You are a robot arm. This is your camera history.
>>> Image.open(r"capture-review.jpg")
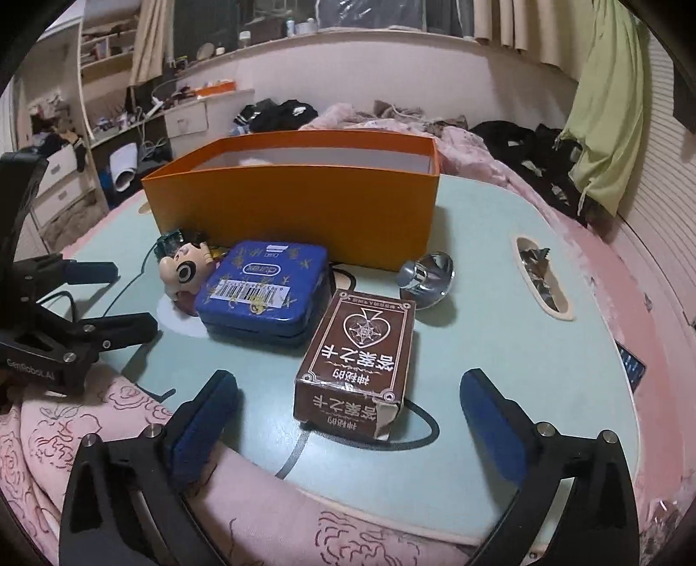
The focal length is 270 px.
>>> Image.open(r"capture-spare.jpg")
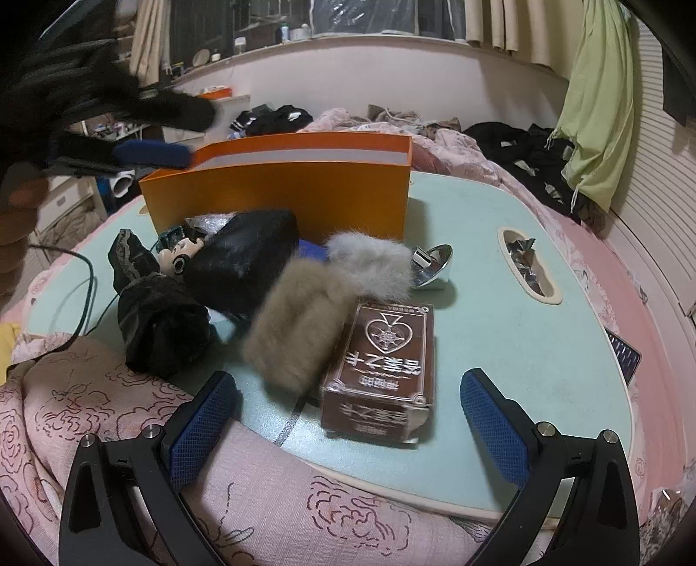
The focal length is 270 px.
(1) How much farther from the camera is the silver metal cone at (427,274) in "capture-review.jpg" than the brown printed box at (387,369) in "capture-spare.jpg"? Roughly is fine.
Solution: 4 centimeters
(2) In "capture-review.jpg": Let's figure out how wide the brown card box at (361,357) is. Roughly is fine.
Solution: 4 centimeters
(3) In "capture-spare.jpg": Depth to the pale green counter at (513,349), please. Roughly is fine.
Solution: 13 centimeters
